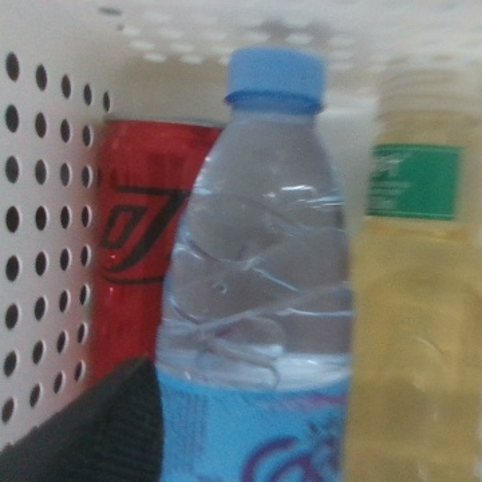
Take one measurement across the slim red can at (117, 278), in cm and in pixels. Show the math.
True size ≈ 10.8 cm
Edges: (89, 373), (166, 122)
Size in the image = √((166 − 89)² + (373 − 122)²) = 263 px
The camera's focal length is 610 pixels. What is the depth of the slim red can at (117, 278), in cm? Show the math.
Depth = focal length × true size ÷ size in the image = 610 × 10.8 ÷ 263 = 25.0 cm
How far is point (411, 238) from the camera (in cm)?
24.0
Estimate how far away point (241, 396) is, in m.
0.186
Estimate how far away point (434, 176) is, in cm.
23.8
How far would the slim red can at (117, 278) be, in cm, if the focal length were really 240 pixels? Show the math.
Depth = focal length × true size ÷ size in the image = 240 × 10.8 ÷ 263 = 9.9 cm
